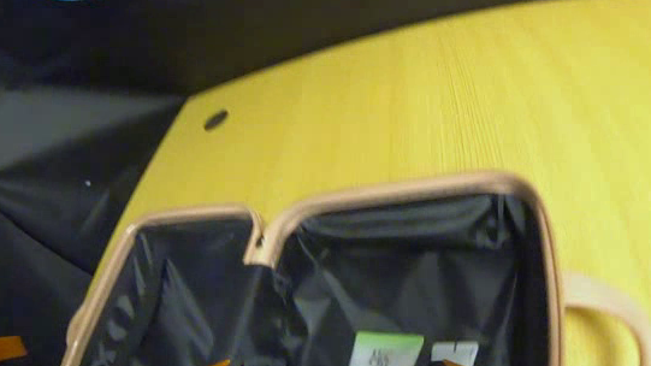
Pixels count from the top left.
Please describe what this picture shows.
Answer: The picture shows an open, black-lined case with pale pinkish-beige edging and a handle, resting on a yellow wood-grain surface against a dark background.
Which is further into the scene, the table at (514, 95) or the spot at (149, 86)?
Answer: spot at (149, 86)
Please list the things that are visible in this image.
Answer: An open case with a dark lining, a green and white label, a small white tag, a yellow wooden tabletop and dark material in the background are visible.
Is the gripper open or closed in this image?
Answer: The state of the gripper cannot be determined, as its jaws are not clearly visible.
